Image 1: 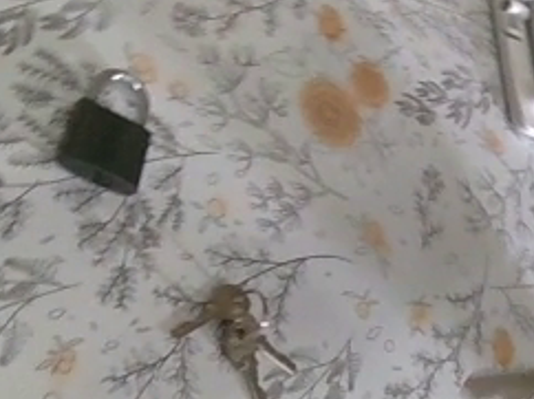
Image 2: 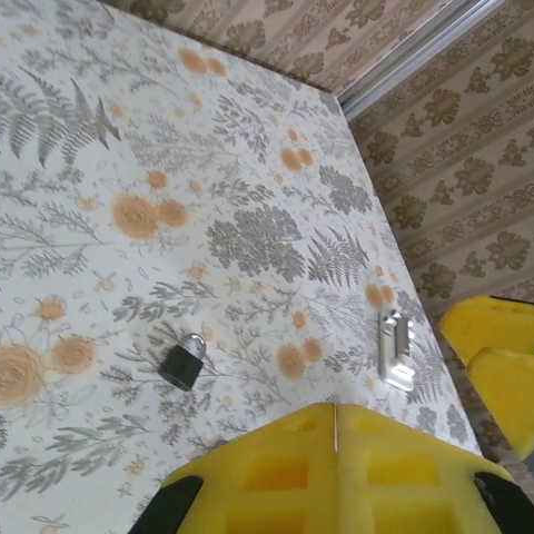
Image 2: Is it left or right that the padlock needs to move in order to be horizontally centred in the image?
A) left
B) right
B
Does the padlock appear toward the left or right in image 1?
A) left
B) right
A
